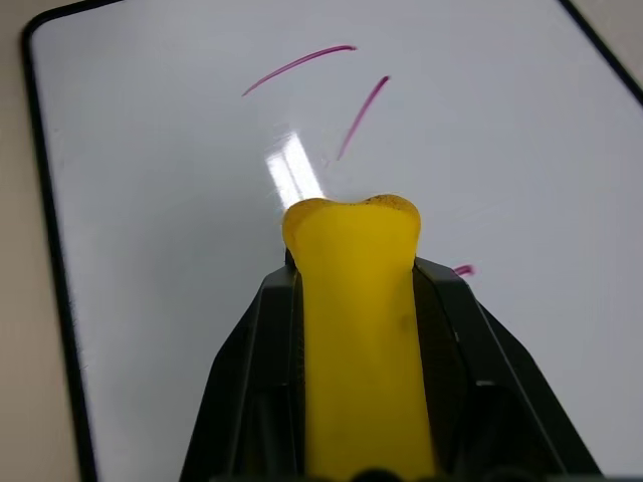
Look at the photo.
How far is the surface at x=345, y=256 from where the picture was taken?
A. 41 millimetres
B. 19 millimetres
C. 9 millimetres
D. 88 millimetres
D
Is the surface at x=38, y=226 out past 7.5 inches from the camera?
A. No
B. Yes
A
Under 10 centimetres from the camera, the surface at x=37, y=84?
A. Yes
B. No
B
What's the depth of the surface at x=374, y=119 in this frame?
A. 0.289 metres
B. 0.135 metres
B
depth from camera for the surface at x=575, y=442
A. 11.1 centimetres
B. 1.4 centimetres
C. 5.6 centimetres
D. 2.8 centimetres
C
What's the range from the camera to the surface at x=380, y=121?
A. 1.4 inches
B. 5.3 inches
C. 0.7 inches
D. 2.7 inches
B
